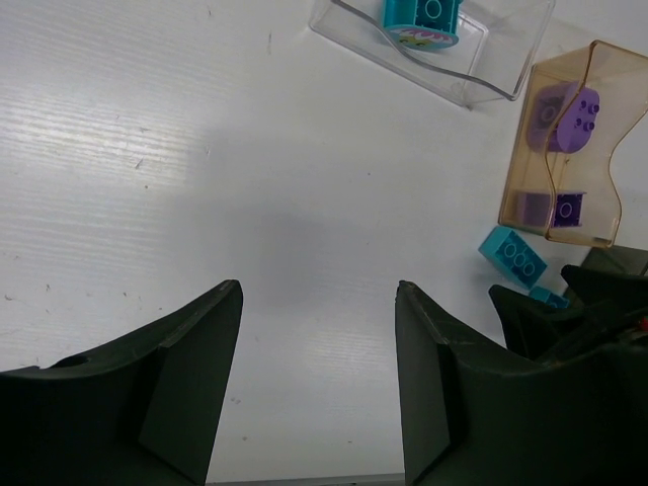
**Question:** Point 359,211 is how far from the camera (inches)? Just the number.
**Answer:** 13.6

**Question:** Check: point 253,167 nearer than 6 in to camera?
**Answer:** No.

**Question:** Would point 380,400 be farther from the viewpoint than point 179,51?
**Answer:** Yes.

**Question:** I want to know how far point 367,246 is from the camera. I need it in inches. Just the number.
**Answer:** 13.9

